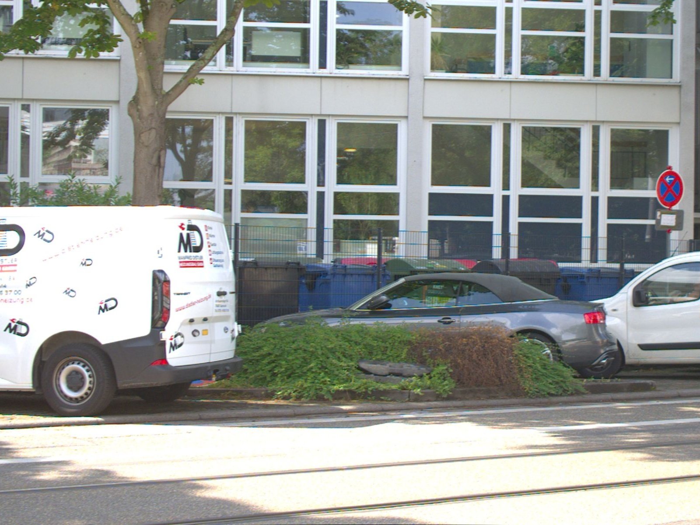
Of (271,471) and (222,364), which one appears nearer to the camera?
(271,471)

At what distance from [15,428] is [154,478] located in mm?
3346

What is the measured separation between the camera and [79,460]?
1027 centimetres

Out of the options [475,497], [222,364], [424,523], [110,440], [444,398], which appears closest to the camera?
[424,523]

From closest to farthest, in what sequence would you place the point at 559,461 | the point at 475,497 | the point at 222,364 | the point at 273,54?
1. the point at 475,497
2. the point at 559,461
3. the point at 222,364
4. the point at 273,54

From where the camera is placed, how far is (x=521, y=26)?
34090mm

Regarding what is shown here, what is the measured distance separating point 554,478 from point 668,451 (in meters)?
1.83

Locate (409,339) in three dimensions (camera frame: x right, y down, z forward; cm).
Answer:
(66, 84, 1647)

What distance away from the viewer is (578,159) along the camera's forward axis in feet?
112

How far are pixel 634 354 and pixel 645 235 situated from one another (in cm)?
1048

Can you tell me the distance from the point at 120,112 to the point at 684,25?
11.6 metres

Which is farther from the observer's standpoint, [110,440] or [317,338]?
[317,338]

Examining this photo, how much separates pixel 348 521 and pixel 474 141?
26666 mm

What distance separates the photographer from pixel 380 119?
96.4 ft

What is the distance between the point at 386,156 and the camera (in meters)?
36.1

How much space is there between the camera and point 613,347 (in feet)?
57.9

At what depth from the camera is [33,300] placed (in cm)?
1371

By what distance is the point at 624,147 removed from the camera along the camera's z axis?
29823 mm

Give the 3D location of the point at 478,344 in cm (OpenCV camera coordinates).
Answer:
(140, 89, 1631)

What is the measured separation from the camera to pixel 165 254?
44.1 feet

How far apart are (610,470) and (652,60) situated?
2203 centimetres

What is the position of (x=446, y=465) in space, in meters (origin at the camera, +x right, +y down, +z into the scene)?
(0.64, 1.34, 9.92)

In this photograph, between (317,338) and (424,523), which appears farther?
(317,338)
